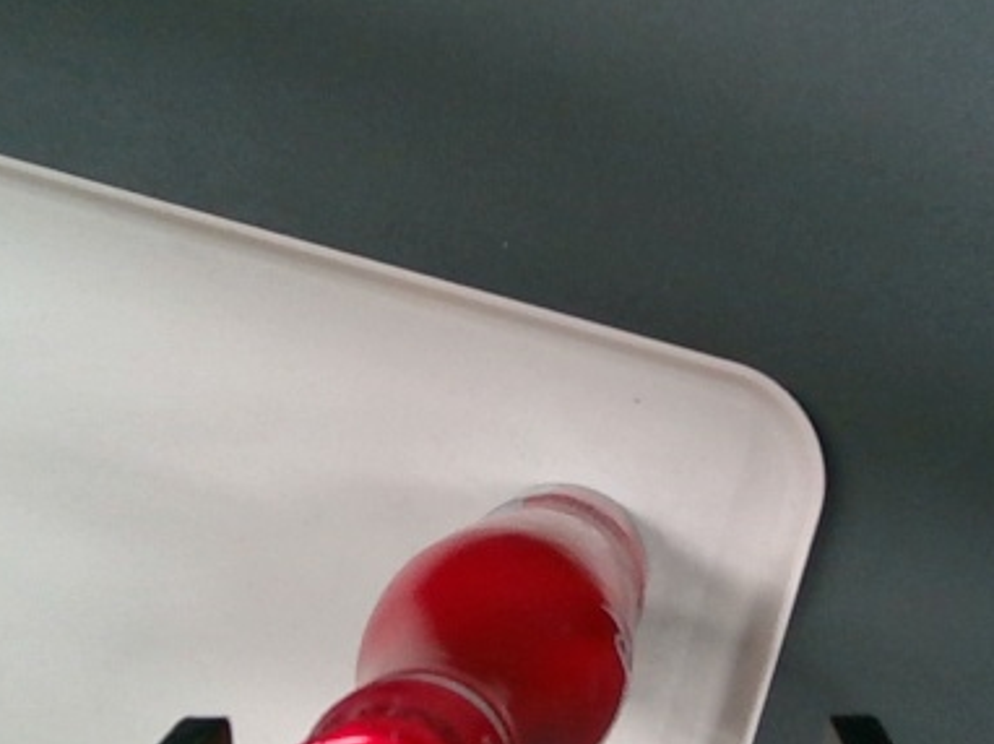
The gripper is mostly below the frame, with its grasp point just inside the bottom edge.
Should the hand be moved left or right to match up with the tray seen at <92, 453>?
The answer is left.
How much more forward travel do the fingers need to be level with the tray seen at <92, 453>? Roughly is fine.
Close to 16 cm.
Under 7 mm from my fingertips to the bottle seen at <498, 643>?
No
